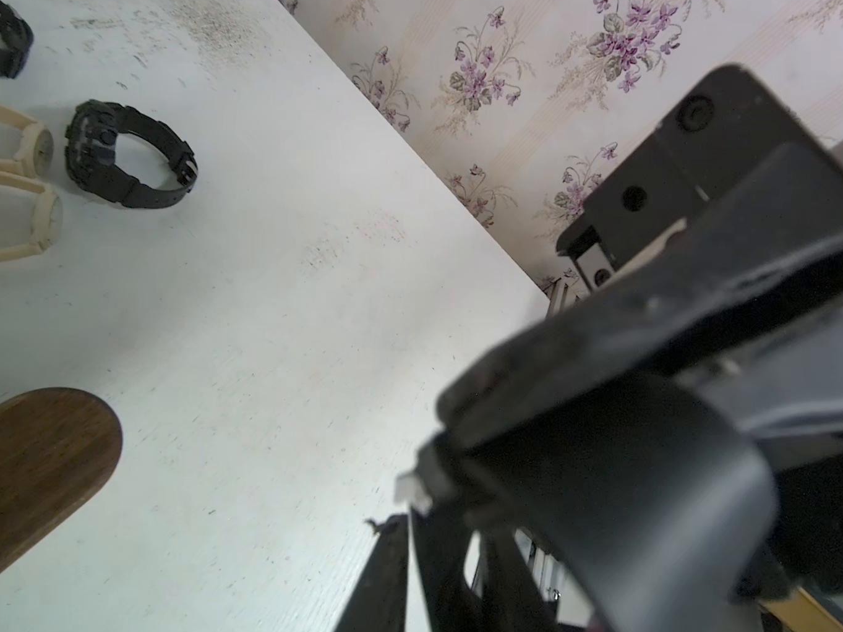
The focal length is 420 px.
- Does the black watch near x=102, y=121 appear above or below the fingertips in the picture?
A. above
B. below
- A
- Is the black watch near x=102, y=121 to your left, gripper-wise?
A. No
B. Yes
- B
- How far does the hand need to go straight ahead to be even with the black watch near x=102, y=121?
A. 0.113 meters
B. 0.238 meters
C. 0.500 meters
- B
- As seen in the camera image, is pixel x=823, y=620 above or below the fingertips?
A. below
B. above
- A
